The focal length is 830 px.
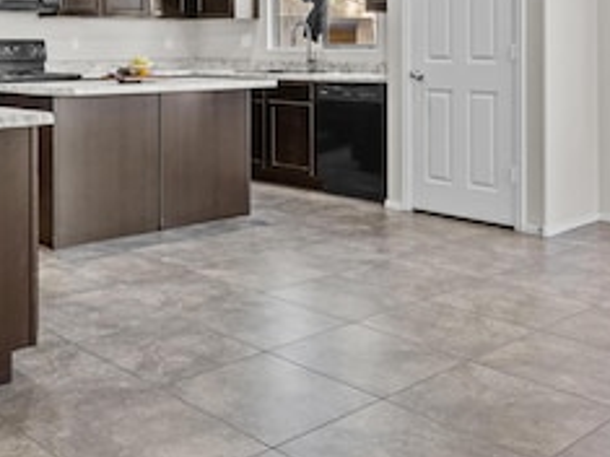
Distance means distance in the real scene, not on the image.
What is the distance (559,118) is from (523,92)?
0.83 ft

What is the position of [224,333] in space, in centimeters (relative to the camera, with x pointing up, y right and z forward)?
(-38, -32, 322)

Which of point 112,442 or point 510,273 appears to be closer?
point 112,442

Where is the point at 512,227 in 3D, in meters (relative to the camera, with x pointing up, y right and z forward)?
(0.04, 1.17, 5.31)

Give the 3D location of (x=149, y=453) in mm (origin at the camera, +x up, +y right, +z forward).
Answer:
(-583, -423, 2272)

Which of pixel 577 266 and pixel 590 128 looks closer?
pixel 577 266

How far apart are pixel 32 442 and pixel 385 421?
3.27 ft

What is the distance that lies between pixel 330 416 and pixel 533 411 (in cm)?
60

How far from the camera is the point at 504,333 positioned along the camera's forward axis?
11.2 ft

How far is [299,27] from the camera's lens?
721 cm

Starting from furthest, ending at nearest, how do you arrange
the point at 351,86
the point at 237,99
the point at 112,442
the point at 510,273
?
the point at 351,86 → the point at 237,99 → the point at 510,273 → the point at 112,442

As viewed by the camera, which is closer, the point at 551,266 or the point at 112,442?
the point at 112,442

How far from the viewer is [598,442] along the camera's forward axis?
8.37ft

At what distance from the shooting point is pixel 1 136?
2468 millimetres

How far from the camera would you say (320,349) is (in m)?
3.12

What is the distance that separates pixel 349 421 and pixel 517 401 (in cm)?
56

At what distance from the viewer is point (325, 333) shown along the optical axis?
3.28 m

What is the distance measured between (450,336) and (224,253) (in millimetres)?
1476

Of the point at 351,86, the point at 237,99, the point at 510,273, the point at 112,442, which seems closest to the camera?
the point at 112,442

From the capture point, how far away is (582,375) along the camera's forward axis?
304 cm

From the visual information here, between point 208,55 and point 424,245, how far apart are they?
380 centimetres

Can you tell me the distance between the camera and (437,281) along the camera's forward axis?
409cm

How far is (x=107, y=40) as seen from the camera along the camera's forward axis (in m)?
7.25
